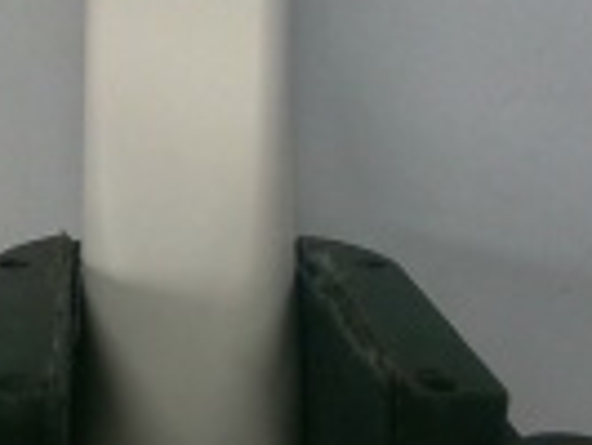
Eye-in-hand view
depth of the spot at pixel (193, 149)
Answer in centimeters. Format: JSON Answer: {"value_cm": 8.0}
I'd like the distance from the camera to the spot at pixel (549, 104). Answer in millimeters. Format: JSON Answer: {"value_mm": 110}
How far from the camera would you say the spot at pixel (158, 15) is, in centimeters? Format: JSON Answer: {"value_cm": 8.1}
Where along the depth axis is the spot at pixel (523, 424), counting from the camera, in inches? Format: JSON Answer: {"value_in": 4.4}
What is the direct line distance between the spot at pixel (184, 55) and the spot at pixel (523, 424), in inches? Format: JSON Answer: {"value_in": 2.3}
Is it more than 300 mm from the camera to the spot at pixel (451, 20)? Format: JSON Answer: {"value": false}
